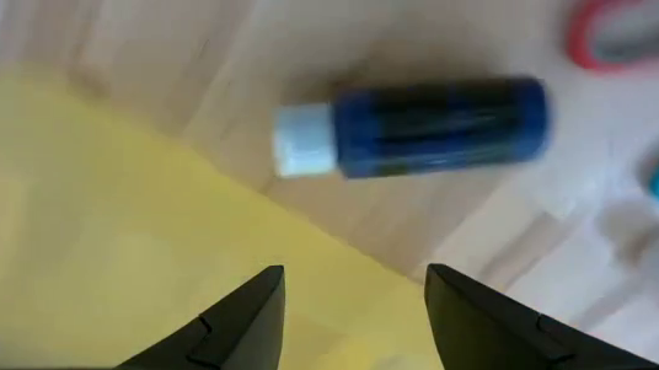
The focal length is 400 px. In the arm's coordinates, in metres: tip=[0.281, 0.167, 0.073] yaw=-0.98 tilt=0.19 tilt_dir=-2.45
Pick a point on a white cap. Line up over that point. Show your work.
White cap: at (305, 140)
Going straight down, the gripper lands at: (346, 164)
Offset right in the picture ≈ -0.017 m
Offset up in the picture ≈ 0.021 m
Picture right, in the arm's axes = (cos(yaw), sin(yaw)) = (cos(-0.98), sin(-0.98)) = (0.557, -0.830)
Picture up, in the arm's axes = (-sin(yaw), cos(yaw)) = (0.830, 0.557)
Move = offset right × picture right + offset up × picture up = -0.017 × (0.557, -0.830) + 0.021 × (0.830, 0.557) = (0.008, 0.026) m
Goal = tip + move = (0.281, 0.167) + (0.008, 0.026) = (0.289, 0.193) m
Distance to move = √(0.008² + 0.026²) = 0.027 m
Lined up before the move (within 0.02 m)? 0.027 ≥ 0.02, so no
